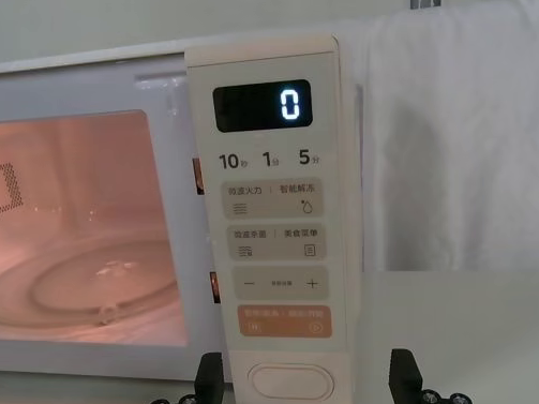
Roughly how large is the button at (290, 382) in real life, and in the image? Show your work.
Actual size ~ 5.5 cm
Endpoints: (251, 382), (333, 382)
Apparent size = 333 - 251 = 82 px
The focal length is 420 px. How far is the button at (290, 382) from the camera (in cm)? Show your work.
Depth = focal length * actual size / apparent size = 420 * 5.5 / 82 = 28.2 cm
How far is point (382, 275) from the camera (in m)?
0.506
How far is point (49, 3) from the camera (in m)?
0.695
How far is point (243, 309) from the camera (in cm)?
26.3
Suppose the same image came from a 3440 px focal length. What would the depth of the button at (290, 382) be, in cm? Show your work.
Depth = focal length * actual size / apparent size = 3440 * 5.5 / 82 = 230.7 cm
